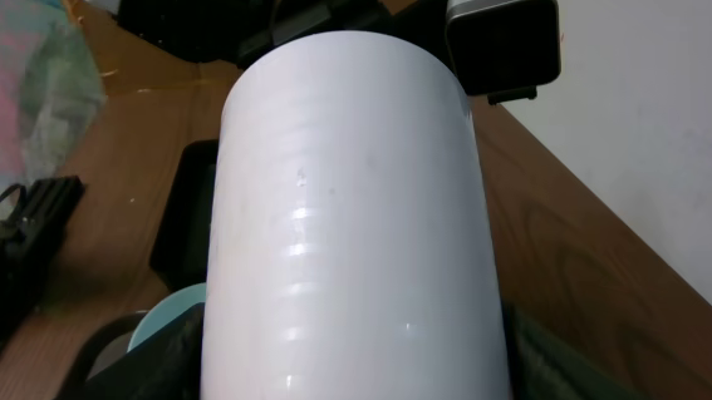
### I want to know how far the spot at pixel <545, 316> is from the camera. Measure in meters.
Approx. 0.427 m.

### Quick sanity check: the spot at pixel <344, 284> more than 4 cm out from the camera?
Yes.

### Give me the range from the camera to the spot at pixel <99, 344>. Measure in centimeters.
Approx. 40.2 cm.

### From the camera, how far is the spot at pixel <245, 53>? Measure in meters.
Approx. 0.169 m.

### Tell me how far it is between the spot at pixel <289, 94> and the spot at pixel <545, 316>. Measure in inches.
Approx. 16.6 in.

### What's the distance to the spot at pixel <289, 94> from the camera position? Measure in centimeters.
Approx. 8.9 cm.

